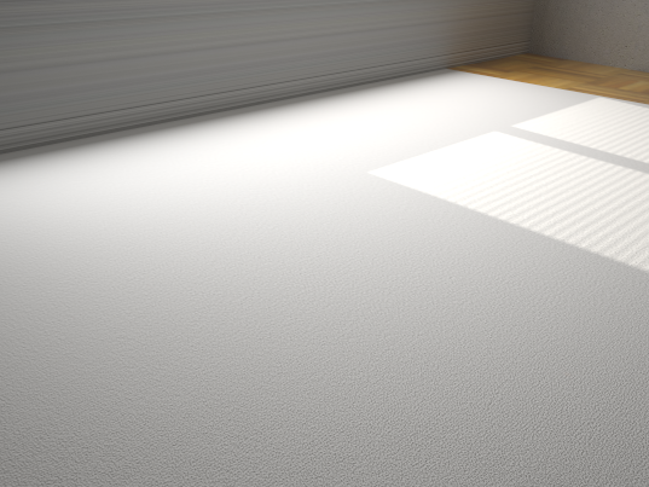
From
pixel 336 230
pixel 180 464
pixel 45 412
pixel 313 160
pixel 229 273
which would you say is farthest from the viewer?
pixel 313 160

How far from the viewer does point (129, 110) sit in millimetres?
4608

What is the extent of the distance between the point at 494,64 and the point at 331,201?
393 centimetres

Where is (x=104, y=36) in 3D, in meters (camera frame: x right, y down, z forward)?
(-0.90, -0.85, 4.37)

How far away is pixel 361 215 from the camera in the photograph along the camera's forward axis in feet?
12.1

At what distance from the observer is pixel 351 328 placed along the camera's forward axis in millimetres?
2745

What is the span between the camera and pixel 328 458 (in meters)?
2.12

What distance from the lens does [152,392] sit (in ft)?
7.63

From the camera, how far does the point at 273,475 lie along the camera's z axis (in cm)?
205

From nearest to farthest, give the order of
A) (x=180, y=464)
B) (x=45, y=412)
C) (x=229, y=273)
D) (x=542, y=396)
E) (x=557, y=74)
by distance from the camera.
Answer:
1. (x=180, y=464)
2. (x=45, y=412)
3. (x=542, y=396)
4. (x=229, y=273)
5. (x=557, y=74)

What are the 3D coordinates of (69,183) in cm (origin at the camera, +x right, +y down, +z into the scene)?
(-90, -21, 378)

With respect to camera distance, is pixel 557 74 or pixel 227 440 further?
pixel 557 74

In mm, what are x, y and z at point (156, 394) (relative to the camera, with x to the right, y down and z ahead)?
(-359, 322, 2317)

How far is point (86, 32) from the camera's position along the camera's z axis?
4.28 meters

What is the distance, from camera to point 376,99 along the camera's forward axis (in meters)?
5.78

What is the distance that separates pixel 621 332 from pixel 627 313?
0.16 meters

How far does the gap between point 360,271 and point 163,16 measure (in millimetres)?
2002

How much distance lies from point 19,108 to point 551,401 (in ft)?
8.27

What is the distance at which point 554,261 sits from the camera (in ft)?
11.1

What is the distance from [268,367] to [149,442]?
1.42 feet

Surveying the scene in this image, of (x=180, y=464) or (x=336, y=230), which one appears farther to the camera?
(x=336, y=230)

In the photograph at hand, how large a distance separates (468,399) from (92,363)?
848 mm

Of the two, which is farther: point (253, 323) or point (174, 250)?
point (174, 250)
